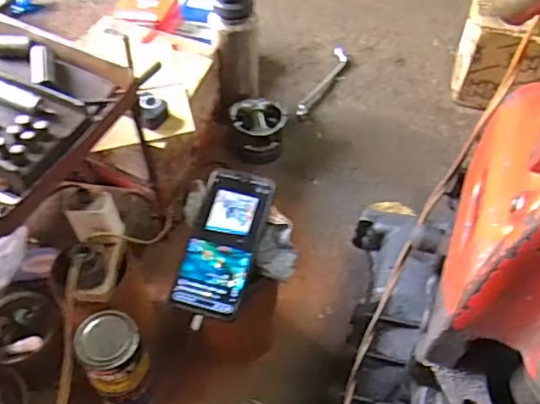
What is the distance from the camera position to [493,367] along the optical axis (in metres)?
0.42

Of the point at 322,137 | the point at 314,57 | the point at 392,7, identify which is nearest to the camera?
the point at 322,137

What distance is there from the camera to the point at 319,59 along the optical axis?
116.6 cm

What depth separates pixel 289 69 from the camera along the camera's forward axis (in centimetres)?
113.2

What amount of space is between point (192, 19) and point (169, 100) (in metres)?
0.35

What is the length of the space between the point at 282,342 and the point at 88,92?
418mm

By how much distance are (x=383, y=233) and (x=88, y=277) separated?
1.288 feet

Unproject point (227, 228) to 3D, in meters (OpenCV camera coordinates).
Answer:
(-0.048, 0.030, 0.627)

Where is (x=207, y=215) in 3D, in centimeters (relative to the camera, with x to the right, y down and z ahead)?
(-7.1, 1.5, 63.6)

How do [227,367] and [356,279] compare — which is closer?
[227,367]

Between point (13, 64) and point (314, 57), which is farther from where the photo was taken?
point (314, 57)

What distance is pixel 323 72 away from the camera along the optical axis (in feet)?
3.73

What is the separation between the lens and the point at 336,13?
1.27m

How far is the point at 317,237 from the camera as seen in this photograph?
2.903ft

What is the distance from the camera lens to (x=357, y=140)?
1.03 meters

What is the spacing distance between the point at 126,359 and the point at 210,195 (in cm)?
20.4

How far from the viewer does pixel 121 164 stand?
872 mm

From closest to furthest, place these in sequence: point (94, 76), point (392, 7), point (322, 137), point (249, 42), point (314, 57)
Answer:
point (94, 76) < point (249, 42) < point (322, 137) < point (314, 57) < point (392, 7)

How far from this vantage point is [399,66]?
115.9 centimetres

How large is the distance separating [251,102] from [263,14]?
1.204 feet

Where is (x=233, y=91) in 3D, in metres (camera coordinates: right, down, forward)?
(-0.064, -0.197, 1.000)

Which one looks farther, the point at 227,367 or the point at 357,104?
the point at 357,104

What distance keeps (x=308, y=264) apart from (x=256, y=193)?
249 millimetres
